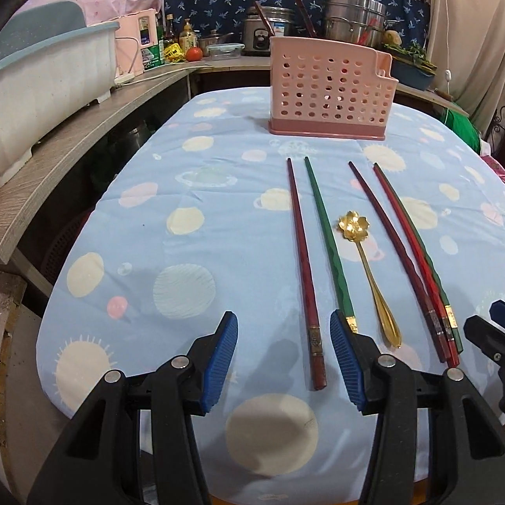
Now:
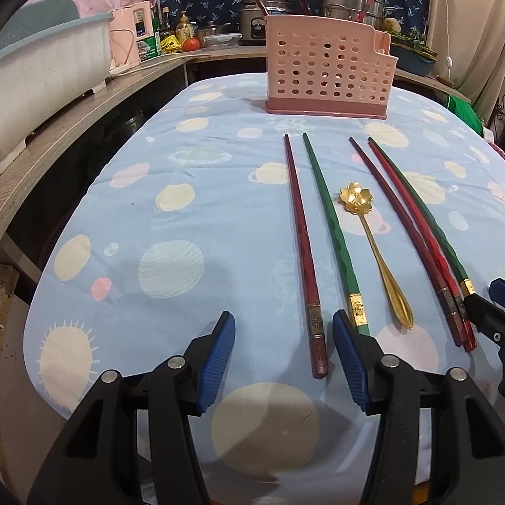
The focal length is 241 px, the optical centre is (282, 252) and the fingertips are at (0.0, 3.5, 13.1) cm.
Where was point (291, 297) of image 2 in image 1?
[294, 320]
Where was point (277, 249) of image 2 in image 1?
[281, 276]
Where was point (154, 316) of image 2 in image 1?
[170, 335]
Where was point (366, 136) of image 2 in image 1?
[365, 160]
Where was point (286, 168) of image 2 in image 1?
[289, 194]
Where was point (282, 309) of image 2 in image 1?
[286, 330]
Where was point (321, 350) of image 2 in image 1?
[320, 366]
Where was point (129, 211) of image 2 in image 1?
[140, 232]
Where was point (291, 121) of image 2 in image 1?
[293, 144]
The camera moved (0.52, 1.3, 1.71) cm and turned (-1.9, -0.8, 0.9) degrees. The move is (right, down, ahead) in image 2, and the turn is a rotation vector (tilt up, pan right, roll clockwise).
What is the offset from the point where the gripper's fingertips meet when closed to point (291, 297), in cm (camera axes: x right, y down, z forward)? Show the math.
Same point in image 1: (294, 320)
Lens distortion: too large to triangulate
Estimated depth ≈ 13.5 cm
Right of the camera = (x - centre x) × depth / focal length = (291 - 282) × 13.5 / 241 = 0.5 cm
Down from the camera = (y - centre y) × depth / focal length = (297 - 252) × 13.5 / 241 = 2.5 cm
Offset = (right, down, depth) - fingertips = (0.5, 2.5, 13.5) - (0.0, 3.5, 13.1) = (0.5, -1.0, 0.4) cm
If I closed now, would that point be between the fingertips? maybe
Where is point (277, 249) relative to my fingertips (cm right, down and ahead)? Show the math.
Same point in image 1: (281, 276)
Lens distortion: small
Without the rotation = (281, 276) rotated by (1.9, 0.8, -0.9) degrees = (285, 268)
Shift in y = 268 - 249 = 19 px
Pixels from centre = 268 - 252 = 16 px
Depth = (focal length × move down - pixels from centre × move ahead) / shift = (241 × 1.3 - 16 × 1.71) / 19 = (313.3 - 27.36) / 19 = 285.94 / 19 = 15.0 cm
Right of the camera = (x - centre x) × depth / focal length = (277 - 282) × 15.0 / 241 = -0.3 cm
Down from the camera = (y - centre y) × depth / focal length = (249 - 252) × 15.0 / 241 = -0.2 cm
Offset = (right, down, depth) - fingertips = (-0.3, -0.2, 15.0) - (0.0, 3.5, 13.1) = (-0.3, -3.7, 1.9) cm
If I closed now, would that point be between the fingertips? no
